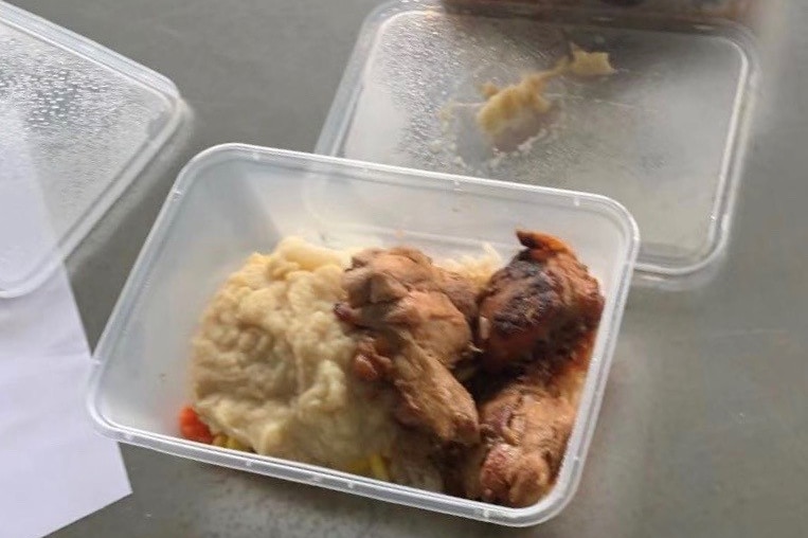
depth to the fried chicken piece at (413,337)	20.0 inches.
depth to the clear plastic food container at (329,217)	22.9 inches.
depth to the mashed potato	20.5 inches.
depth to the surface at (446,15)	26.0 inches.
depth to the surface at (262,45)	26.2 inches.
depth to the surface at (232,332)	21.0 inches.
